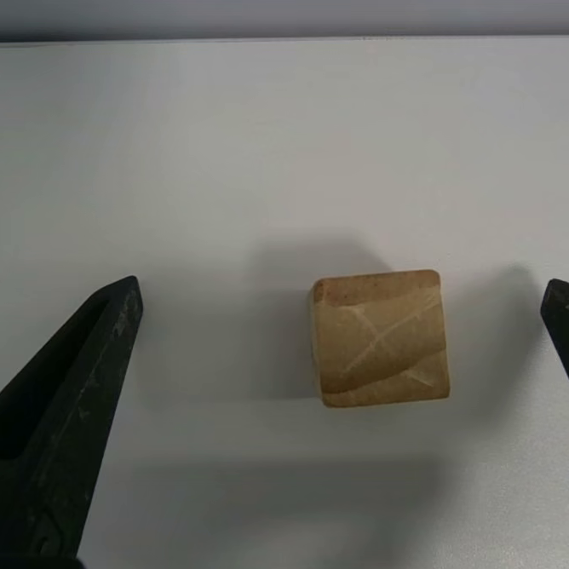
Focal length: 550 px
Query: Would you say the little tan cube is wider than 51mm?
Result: No
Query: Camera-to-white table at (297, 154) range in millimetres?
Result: 141
